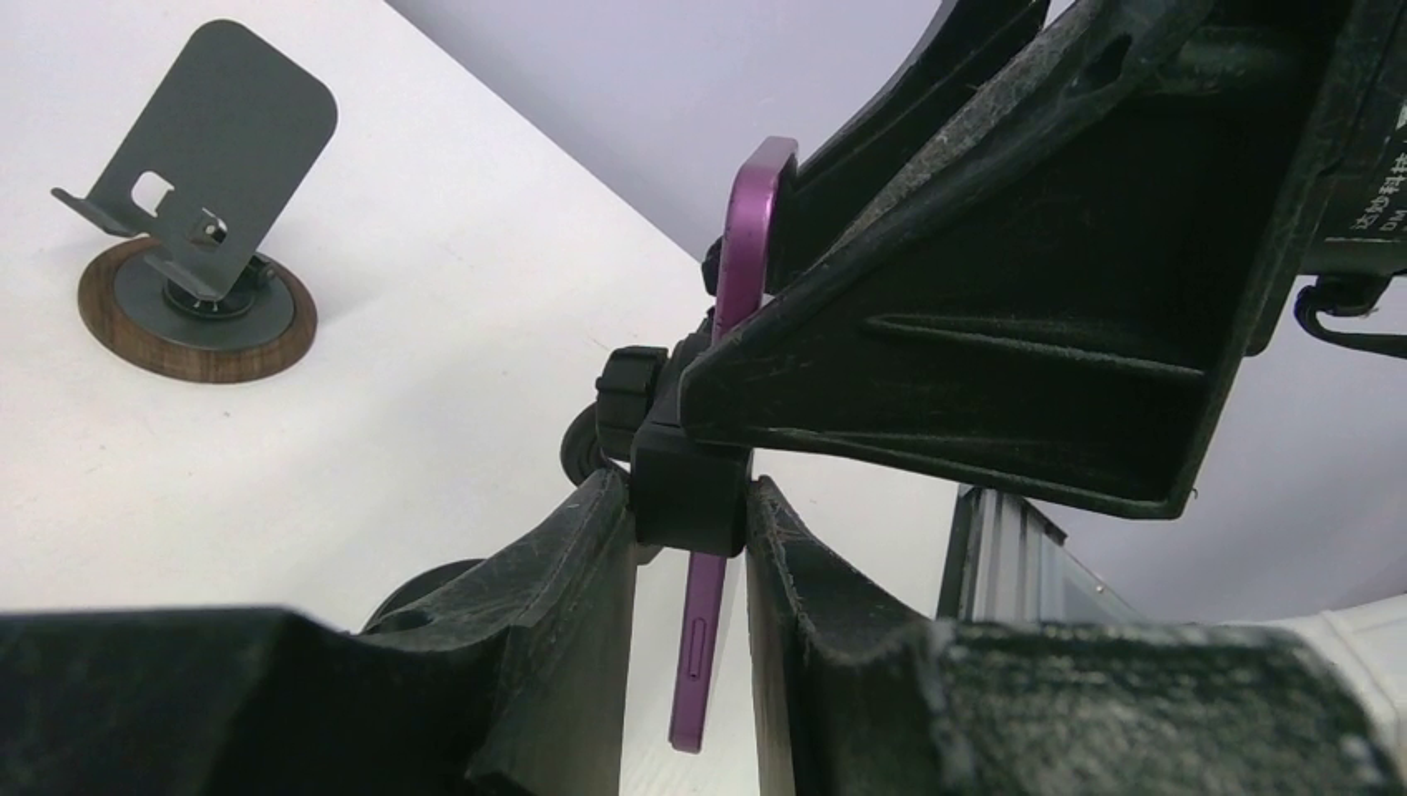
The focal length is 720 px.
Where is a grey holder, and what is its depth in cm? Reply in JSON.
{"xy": [236, 123], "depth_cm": 28.6}
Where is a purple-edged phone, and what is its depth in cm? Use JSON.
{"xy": [759, 181], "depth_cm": 12.1}
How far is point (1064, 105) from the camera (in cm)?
9.3
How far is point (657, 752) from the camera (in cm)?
32.6
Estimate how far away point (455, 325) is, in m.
0.429
